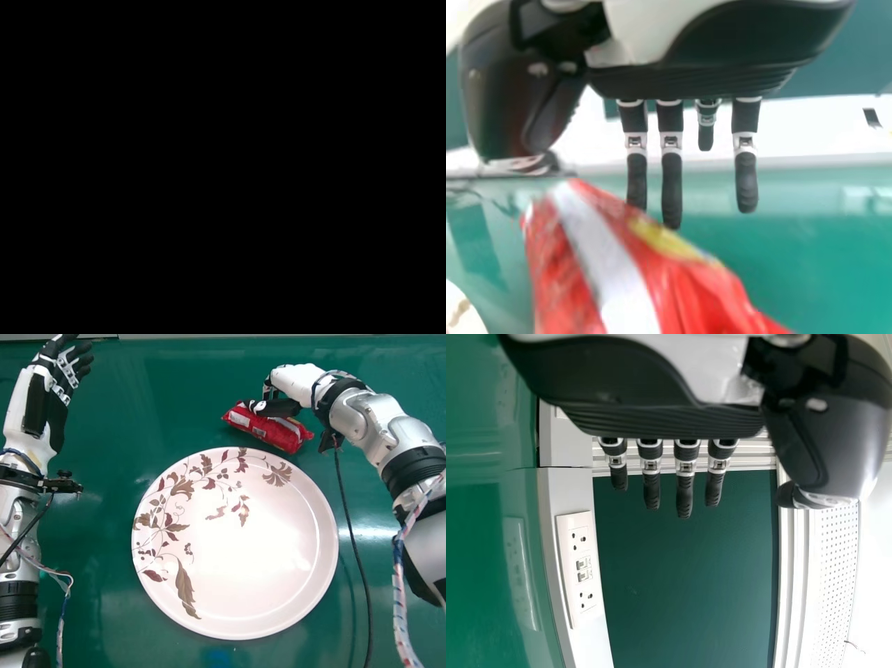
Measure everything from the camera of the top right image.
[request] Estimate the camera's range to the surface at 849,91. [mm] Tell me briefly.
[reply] The depth of the surface at 849,91 is 387 millimeters.
